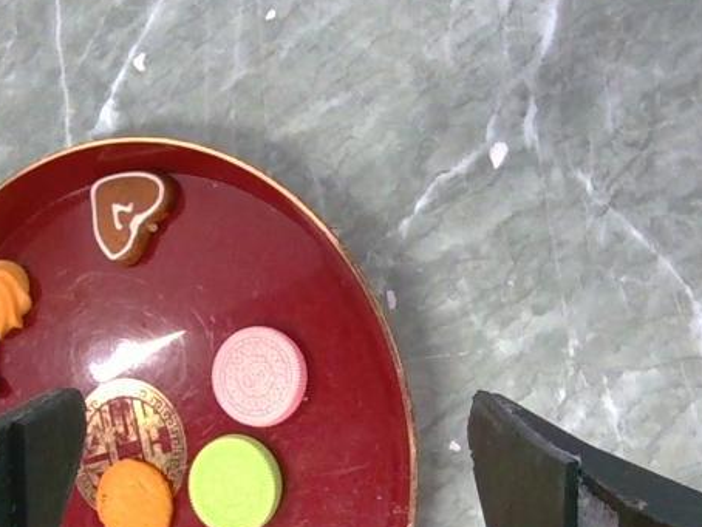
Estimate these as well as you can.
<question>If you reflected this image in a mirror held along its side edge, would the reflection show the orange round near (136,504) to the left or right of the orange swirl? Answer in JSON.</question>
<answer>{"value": "left"}</answer>
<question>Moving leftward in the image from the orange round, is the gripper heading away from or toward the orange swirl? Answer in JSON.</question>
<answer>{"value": "toward"}</answer>
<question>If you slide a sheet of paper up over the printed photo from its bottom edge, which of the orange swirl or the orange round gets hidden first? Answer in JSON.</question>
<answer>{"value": "the orange round"}</answer>
